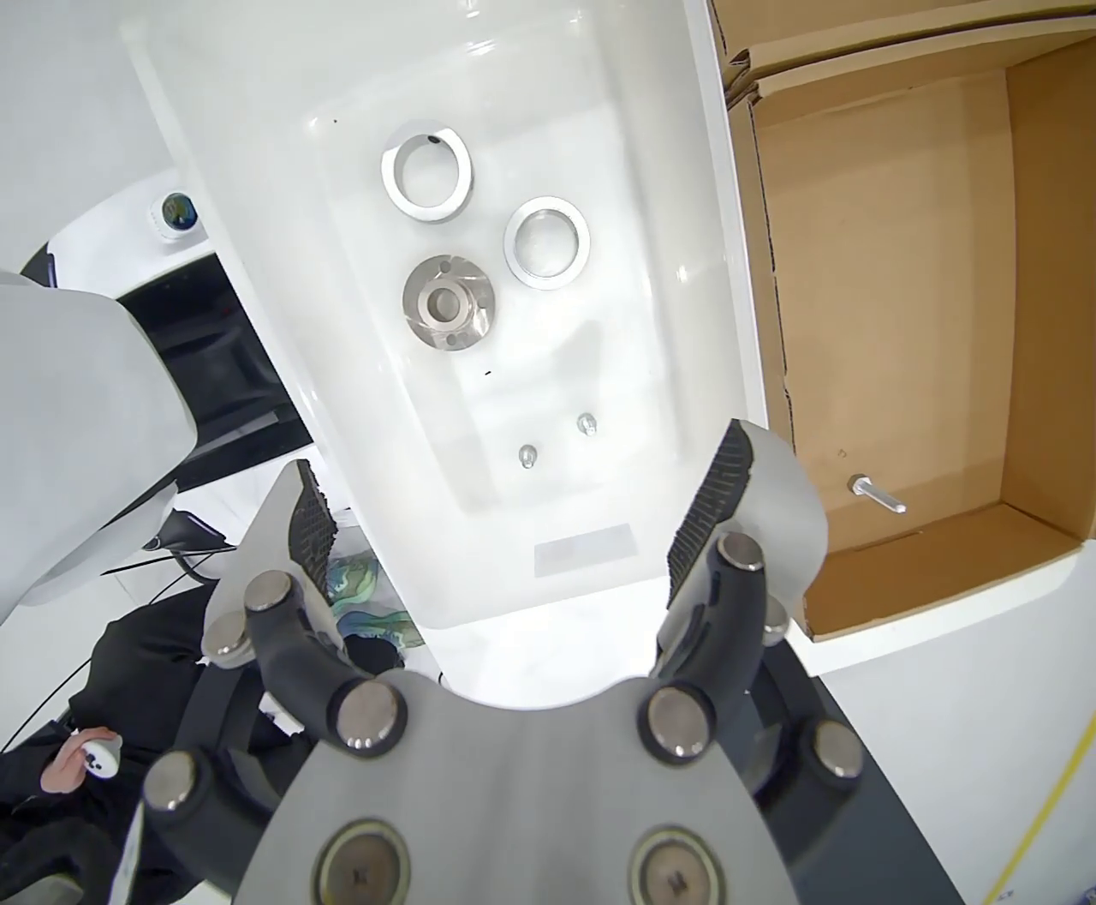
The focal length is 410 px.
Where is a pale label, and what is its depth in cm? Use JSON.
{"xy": [584, 548], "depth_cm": 24.2}
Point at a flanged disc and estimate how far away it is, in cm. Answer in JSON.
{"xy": [449, 302], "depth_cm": 23.9}
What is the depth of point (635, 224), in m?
0.236
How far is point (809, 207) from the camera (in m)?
0.228
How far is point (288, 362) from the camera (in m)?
0.181
